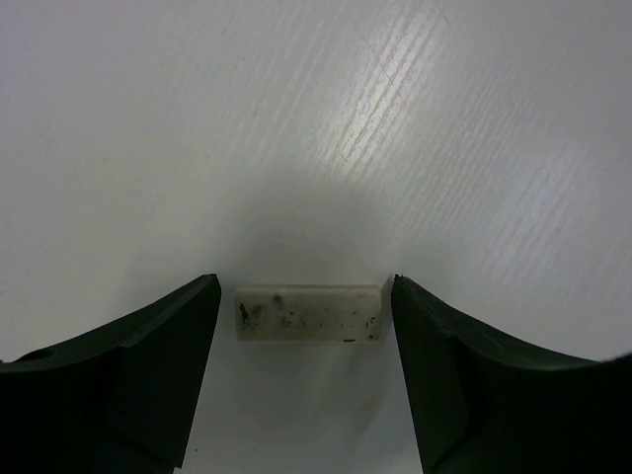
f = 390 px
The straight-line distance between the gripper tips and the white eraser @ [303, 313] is 1.3 cm.
